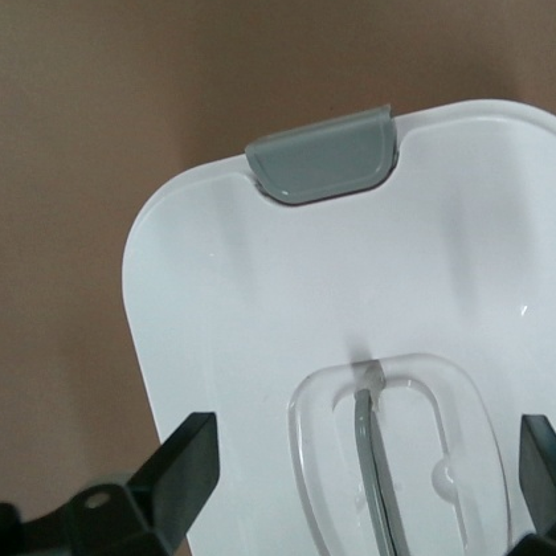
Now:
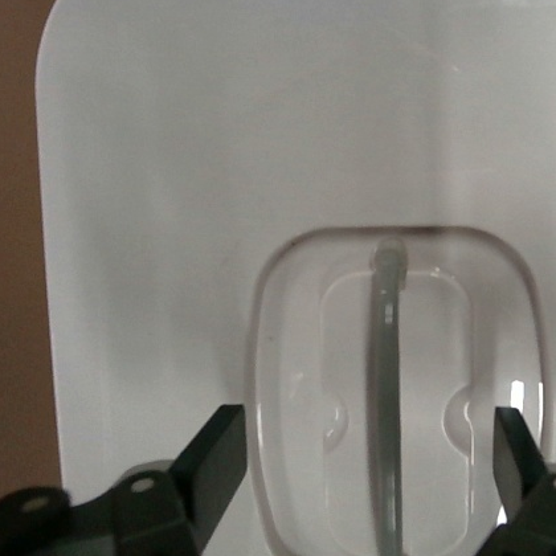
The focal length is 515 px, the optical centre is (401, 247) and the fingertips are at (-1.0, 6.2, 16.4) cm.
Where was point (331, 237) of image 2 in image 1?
[332, 370]
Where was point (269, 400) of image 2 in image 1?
[314, 484]
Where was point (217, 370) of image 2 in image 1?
[276, 472]
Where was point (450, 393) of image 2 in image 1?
[433, 463]
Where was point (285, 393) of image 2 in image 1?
[323, 478]
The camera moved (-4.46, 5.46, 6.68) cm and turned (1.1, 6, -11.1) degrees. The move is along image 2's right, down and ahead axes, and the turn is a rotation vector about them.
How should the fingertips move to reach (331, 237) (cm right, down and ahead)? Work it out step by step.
In image 1: (332, 370)
Lens distortion: small
With the camera's turn undone = (332, 370) rotated by (-1.1, -6, 11.1) degrees = (252, 362)
Parallax in y = 362 - 237 = 125 px
Pixels from centre = 362 - 247 = 115 px
Depth = (focal length * move down - pixels from centre * move ahead) / parallax = (515 * 5.46 - 115 * 6.68) / 125 = (2811.9 - 768.2) / 125 = 2043.7 / 125 = 16.3 cm
Right of the camera = (x - centre x) * depth / focal length = (331 - 401) * 16.3 / 515 = -2.2 cm
Down from the camera = (y - centre y) * depth / focal length = (237 - 247) * 16.3 / 515 = -0.3 cm
Offset = (right, down, depth) - fingertips = (-2.2, -0.3, 16.3) - (-1.0, 6.2, 16.4) = (-1.2, -6.5, -0.1) cm
Would the fingertips close on that exact spot? no
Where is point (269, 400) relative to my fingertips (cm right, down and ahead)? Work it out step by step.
In image 1: (314, 484)
Lens distortion: small
With the camera's turn undone = (314, 484) rotated by (-1.1, -6, 11.1) degrees = (209, 476)
Parallax in y = 476 - 400 = 76 px
Pixels from centre = 476 - 247 = 229 px
Depth = (focal length * move down - pixels from centre * move ahead) / parallax = (515 * 5.46 - 229 * 6.68) / 76 = (2811.9 - 1529.72) / 76 = 1282.18 / 76 = 16.9 cm
Right of the camera = (x - centre x) * depth / focal length = (269 - 401) * 16.9 / 515 = -4.3 cm
Down from the camera = (y - centre y) * depth / focal length = (400 - 247) * 16.9 / 515 = 5.0 cm
Offset = (right, down, depth) - fingertips = (-4.3, 5.0, 16.9) - (-1.0, 6.2, 16.4) = (-3.3, -1.2, 0.5) cm
Would the fingertips close on that exact spot? maybe
